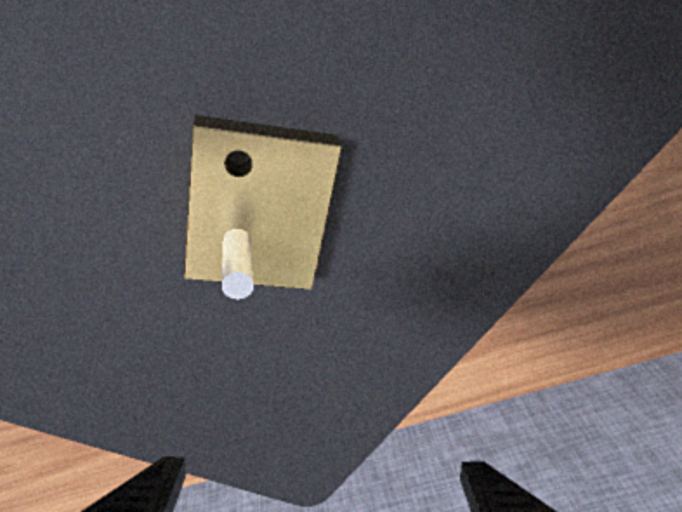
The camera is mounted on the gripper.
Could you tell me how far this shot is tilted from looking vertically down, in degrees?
32
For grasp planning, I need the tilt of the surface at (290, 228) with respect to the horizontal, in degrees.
0
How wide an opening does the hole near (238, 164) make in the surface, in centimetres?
1.1
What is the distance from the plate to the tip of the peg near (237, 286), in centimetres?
3.5
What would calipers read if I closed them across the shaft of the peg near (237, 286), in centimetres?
1.2
